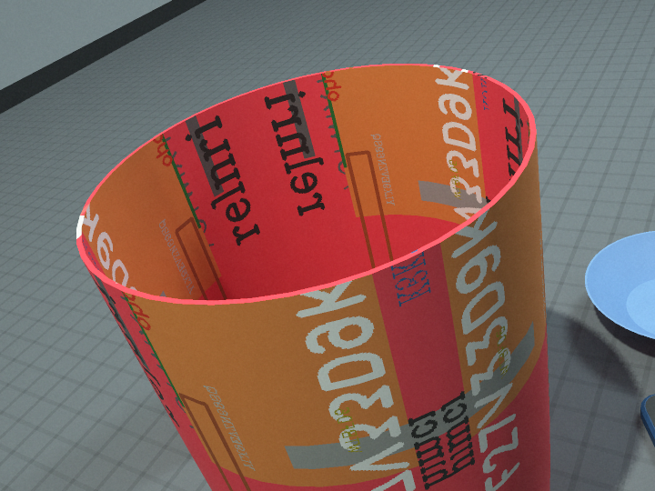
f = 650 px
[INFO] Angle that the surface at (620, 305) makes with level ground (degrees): 41°
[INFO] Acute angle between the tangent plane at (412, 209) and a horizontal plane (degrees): 90°
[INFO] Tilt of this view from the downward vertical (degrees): 57°
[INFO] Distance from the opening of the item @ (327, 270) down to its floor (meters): 0.19 meters
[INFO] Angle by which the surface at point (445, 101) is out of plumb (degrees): 0°
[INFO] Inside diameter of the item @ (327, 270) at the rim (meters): 0.14 meters
